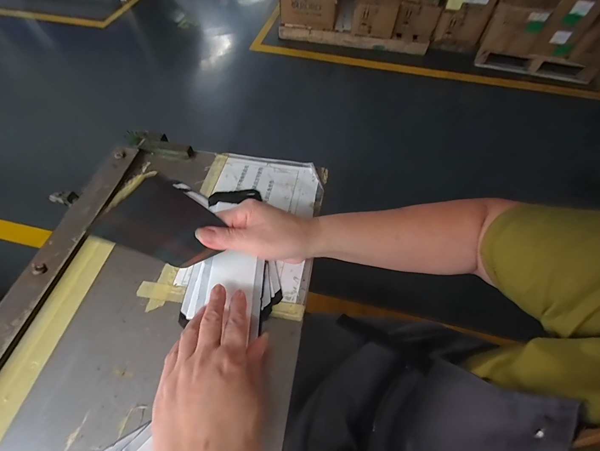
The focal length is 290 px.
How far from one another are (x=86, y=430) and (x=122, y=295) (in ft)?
0.41

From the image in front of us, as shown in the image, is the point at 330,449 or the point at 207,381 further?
the point at 330,449

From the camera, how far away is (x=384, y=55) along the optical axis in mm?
2260

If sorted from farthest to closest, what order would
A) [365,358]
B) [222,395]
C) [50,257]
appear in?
1. [365,358]
2. [50,257]
3. [222,395]

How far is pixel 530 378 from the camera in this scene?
0.21m

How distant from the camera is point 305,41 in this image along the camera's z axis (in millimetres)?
2372

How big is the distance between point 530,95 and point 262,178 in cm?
255.3

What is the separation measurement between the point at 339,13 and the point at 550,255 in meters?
2.51

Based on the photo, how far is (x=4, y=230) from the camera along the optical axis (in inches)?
54.90

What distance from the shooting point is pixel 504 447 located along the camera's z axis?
0.18 metres

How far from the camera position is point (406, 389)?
1.275 ft

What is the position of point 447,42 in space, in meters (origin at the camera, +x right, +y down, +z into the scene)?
(1.097, -1.355, 2.157)

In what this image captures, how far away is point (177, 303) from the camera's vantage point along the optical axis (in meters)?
0.32

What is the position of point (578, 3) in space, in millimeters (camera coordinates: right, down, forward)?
(1503, -1200, 1570)

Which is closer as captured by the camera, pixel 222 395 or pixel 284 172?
pixel 222 395

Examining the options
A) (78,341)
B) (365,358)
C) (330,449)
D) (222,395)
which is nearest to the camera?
(222,395)

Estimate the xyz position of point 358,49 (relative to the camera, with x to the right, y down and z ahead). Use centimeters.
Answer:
(45.2, -136.9, 226.3)

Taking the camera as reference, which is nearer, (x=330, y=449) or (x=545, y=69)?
(x=330, y=449)

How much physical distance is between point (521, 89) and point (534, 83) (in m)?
0.08

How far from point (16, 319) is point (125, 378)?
13.3cm

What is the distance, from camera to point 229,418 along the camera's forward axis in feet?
0.64

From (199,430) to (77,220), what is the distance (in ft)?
1.00

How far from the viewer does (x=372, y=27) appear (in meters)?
2.12
